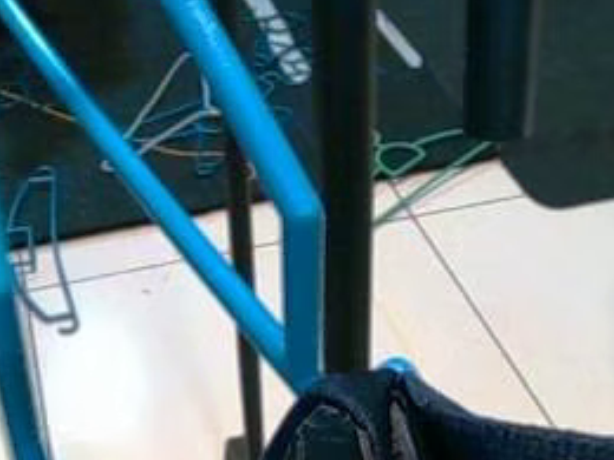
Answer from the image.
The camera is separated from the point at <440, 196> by 130 centimetres.
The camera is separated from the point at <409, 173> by 134 centimetres.
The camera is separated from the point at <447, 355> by 107 centimetres.
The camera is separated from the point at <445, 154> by 137 centimetres.
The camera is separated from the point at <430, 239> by 123 centimetres.
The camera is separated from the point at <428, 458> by 9 centimetres.
